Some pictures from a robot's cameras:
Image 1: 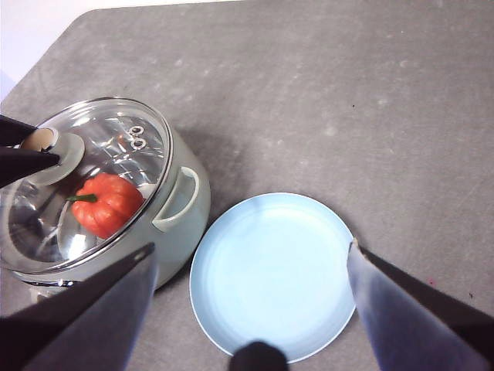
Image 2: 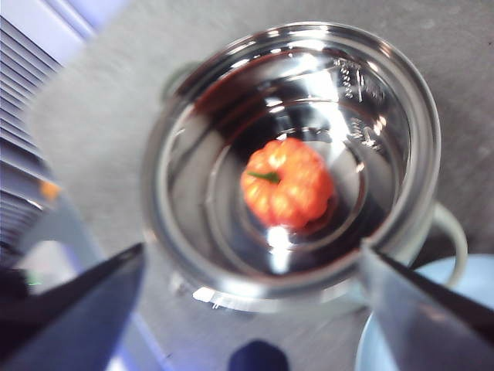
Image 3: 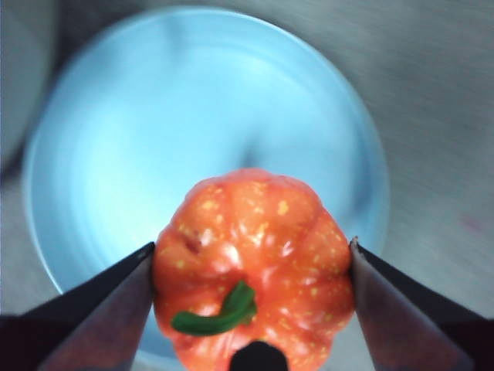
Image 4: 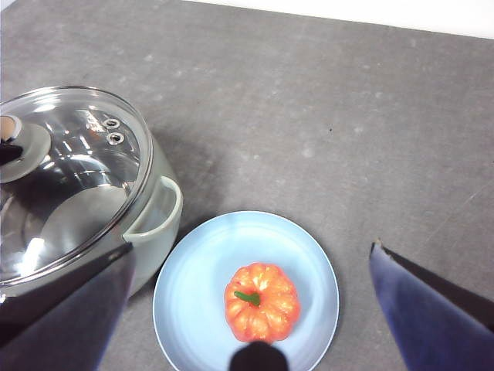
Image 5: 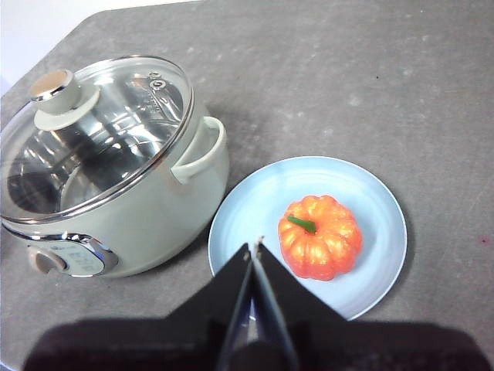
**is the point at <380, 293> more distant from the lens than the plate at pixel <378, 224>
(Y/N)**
N

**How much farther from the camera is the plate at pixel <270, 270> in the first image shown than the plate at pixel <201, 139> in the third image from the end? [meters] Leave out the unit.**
0.197

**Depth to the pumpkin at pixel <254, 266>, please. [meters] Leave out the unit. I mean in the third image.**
0.105

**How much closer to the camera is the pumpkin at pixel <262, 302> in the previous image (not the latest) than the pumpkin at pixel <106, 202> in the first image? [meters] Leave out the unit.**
0.071

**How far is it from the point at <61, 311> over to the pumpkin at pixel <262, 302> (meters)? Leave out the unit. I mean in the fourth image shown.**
0.272

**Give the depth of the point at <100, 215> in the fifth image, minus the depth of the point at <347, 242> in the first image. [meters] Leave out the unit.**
-0.095

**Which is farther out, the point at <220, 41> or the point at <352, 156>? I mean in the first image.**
point at <220, 41>

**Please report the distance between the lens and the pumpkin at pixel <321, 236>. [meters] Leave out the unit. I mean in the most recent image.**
0.312

